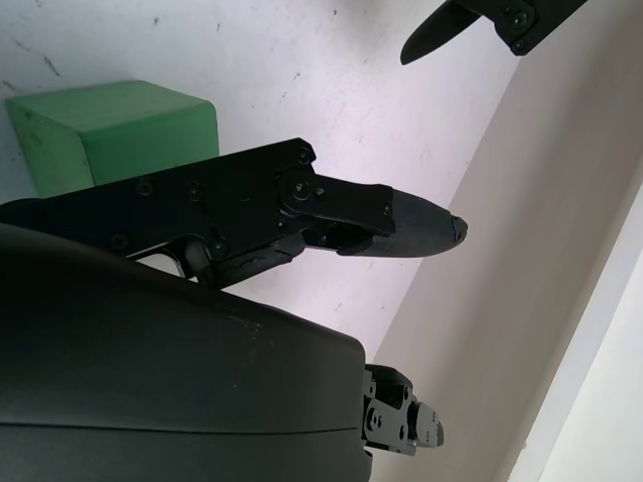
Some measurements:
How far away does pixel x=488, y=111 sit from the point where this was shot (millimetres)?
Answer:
625 millimetres
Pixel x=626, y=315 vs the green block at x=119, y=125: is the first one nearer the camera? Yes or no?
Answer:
No
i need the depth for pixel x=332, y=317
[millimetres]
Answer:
434 millimetres
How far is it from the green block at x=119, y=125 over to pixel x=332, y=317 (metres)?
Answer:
0.344 metres
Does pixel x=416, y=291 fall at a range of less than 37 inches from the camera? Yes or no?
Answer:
Yes
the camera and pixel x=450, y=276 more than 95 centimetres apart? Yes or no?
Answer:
No
